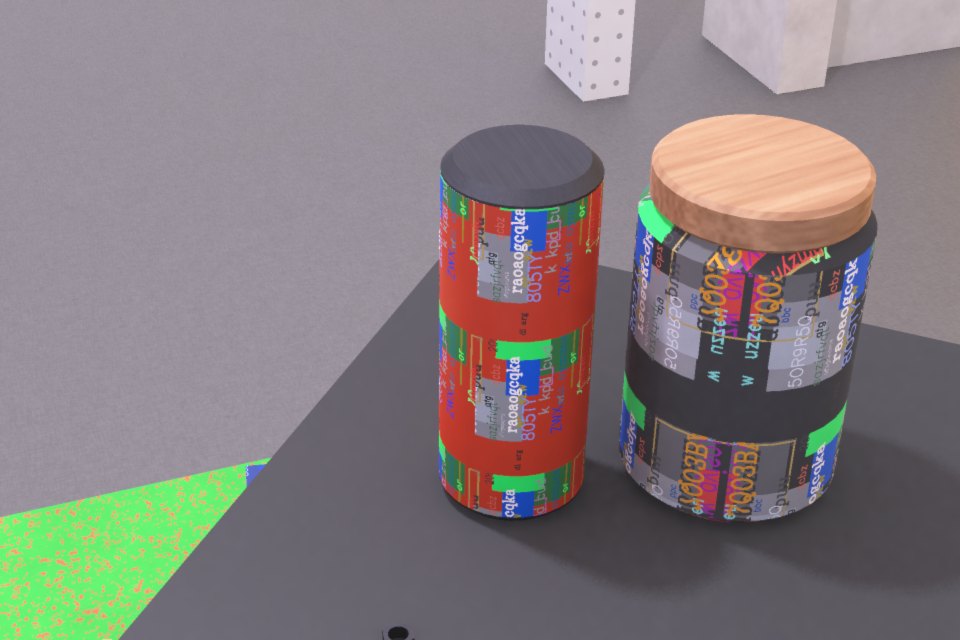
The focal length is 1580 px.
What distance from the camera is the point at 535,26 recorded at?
3.364 metres

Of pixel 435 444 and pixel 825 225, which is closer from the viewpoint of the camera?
pixel 825 225

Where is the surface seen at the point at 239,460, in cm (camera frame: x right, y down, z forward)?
(-32.2, 18.8, 210.8)

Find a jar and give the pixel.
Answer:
[745, 315]

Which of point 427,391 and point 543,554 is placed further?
point 427,391

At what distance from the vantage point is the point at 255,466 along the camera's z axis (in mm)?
1055

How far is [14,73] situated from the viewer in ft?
10.238

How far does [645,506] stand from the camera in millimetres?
569

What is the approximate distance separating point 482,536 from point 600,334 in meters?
0.138

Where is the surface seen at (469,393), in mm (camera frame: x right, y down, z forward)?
(-4, 25, 532)

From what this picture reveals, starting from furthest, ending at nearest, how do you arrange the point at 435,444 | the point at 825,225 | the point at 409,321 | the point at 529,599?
the point at 409,321 → the point at 435,444 → the point at 529,599 → the point at 825,225

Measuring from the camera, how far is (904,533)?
55.9 centimetres

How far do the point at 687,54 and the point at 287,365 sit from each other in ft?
4.403

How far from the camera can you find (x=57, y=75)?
10.224 feet

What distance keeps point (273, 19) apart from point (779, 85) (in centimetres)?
108.4

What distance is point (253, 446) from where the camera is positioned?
7.000 ft

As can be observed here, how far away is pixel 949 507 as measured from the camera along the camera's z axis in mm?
571

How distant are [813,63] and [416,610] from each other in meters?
2.716
